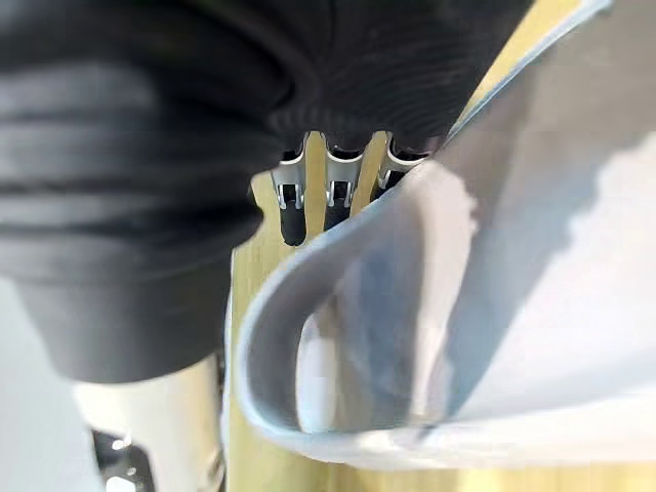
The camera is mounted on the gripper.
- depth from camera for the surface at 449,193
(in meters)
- Roughly 0.137 meters.
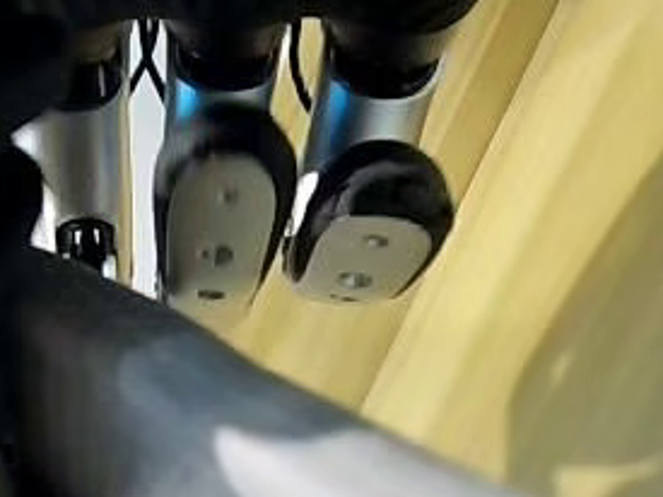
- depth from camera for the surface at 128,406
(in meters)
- Roughly 0.067 meters.
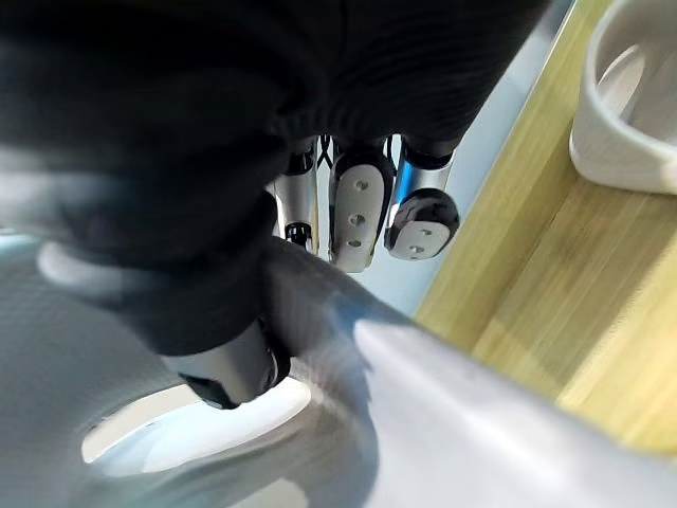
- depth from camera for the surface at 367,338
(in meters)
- Roughly 0.067 meters.
